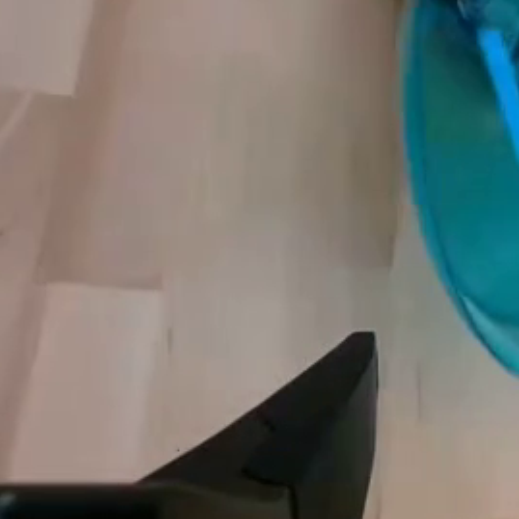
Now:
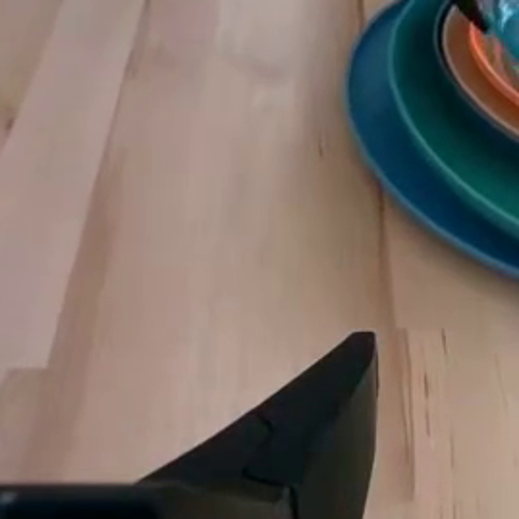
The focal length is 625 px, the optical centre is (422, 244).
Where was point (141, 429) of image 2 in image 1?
[162, 170]
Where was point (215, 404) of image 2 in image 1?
[229, 158]
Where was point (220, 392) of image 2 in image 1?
[234, 149]
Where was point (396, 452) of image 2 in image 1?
[385, 227]
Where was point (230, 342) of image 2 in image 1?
[245, 103]
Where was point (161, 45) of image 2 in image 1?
out of view
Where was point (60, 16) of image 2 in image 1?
out of view
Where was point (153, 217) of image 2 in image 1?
out of view
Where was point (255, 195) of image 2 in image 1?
out of view
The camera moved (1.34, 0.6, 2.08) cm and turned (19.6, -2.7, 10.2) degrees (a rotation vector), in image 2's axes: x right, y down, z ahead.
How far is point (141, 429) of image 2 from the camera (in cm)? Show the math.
Same point in image 1: (162, 170)
Lens distortion: small
Corrected for the turn = (162, 170) rotated by (-19.6, 2.7, -10.2) degrees = (199, 431)
Parallax in x = 199 - 141 = 58 px
Pixels from centre = 199 - 422 = -223 px
Depth = (focal length · move right - pixels from centre · move ahead) / parallax = (625 · 1.34 - (-223) · 2.08) / 58 = (837.5 - (-463.84)) / 58 = 1301.34 / 58 = 22.4 cm
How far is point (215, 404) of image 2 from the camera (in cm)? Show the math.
Same point in image 1: (229, 158)
Lens distortion: small
Corrected for the turn = (229, 158) rotated by (-19.6, 2.7, -10.2) degrees = (264, 406)
Parallax in x = 264 - 215 = 49 px
Pixels from centre = 264 - 422 = -158 px
Depth = (focal length · move right - pixels from centre · move ahead) / parallax = (625 · 1.34 - (-158) · 2.08) / 49 = (837.5 - (-328.64)) / 49 = 1166.14 / 49 = 23.8 cm
